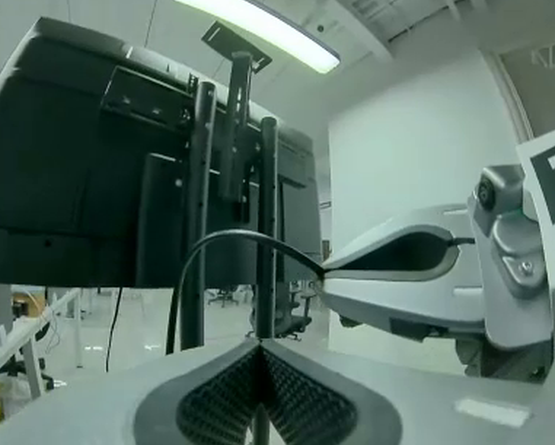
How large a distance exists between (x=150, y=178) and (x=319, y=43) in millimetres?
1444

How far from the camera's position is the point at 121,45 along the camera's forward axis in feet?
1.454

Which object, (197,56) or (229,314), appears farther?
(229,314)

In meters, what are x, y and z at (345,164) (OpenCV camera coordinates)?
(0.576, -0.489, 1.804)

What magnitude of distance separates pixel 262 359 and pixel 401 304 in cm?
7.5

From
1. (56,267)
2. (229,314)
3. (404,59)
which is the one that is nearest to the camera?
(56,267)

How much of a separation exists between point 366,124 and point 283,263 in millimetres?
1515

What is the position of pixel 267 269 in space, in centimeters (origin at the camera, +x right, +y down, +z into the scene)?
(-2.5, 11.7, 54.2)

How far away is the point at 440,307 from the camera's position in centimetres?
8.9

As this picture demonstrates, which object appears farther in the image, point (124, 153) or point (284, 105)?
point (284, 105)

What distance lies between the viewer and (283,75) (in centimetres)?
197.8

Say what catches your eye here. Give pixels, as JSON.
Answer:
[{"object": "cable", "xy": [251, 235]}]

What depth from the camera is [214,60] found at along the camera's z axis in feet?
5.741

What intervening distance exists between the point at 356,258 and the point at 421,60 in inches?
77.18

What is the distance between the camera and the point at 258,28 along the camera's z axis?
1096 mm

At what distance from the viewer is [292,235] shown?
792mm

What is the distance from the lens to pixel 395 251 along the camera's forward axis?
0.487 ft

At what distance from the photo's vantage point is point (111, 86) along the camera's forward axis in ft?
1.120
